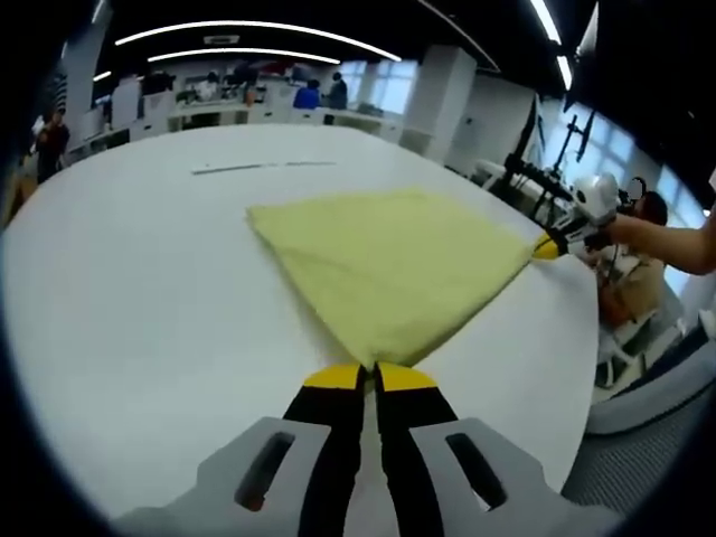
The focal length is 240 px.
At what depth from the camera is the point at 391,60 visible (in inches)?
155.31

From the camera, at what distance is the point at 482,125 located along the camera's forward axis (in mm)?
3754

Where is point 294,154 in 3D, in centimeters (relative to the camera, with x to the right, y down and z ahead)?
(-15.9, -23.5, 45.9)

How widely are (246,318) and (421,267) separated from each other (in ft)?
0.513

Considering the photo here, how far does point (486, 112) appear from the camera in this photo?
3611mm

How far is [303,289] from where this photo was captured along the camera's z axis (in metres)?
0.169

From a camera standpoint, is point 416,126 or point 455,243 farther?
point 416,126

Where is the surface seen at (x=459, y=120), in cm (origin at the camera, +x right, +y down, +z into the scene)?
(175.1, -275.8, 372.1)

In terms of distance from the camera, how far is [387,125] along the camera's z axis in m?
2.707

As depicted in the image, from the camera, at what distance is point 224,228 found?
0.208m

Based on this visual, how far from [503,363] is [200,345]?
0.717 feet

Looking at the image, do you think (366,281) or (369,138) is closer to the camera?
(366,281)

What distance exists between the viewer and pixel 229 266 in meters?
0.171

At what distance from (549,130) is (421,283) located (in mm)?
4832

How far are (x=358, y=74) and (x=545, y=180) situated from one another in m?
6.201

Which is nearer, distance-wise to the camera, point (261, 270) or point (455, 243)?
point (261, 270)

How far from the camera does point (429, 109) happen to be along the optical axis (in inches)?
140.75
